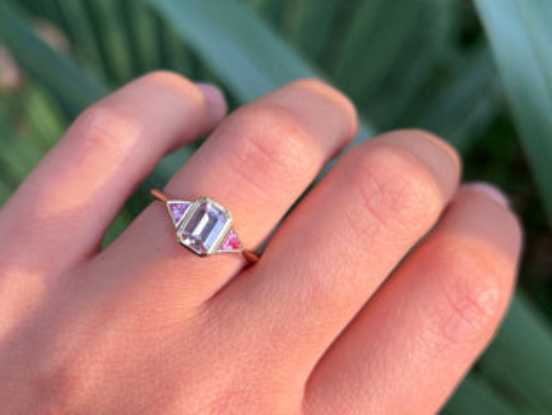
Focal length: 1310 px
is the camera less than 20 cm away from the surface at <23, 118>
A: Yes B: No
B
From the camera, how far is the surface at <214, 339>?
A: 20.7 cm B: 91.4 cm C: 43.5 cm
A
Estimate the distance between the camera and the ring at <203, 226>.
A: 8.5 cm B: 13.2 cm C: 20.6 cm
C
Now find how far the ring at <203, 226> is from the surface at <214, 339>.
1.8 cm
